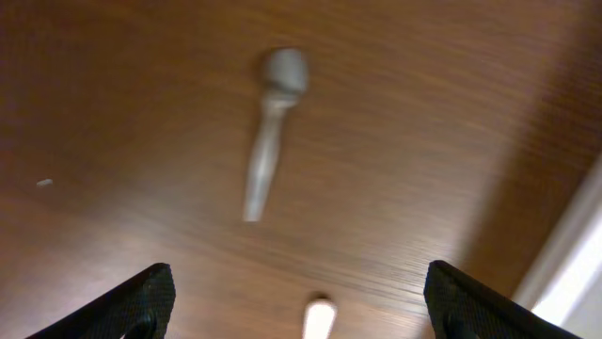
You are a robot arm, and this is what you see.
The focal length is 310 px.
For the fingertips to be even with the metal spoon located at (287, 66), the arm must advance 15.7cm.
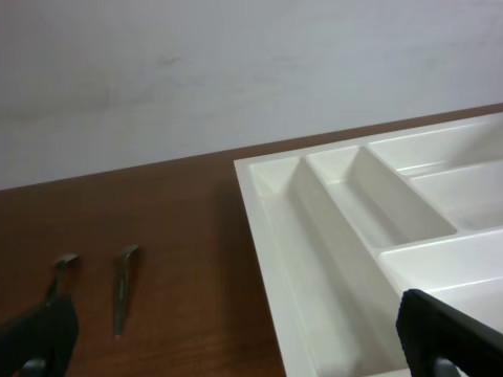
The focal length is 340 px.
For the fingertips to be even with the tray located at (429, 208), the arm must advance 20.7cm.
